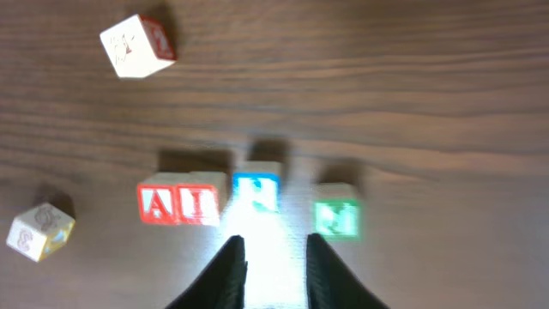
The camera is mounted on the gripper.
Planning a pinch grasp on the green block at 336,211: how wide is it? 1.2 inches
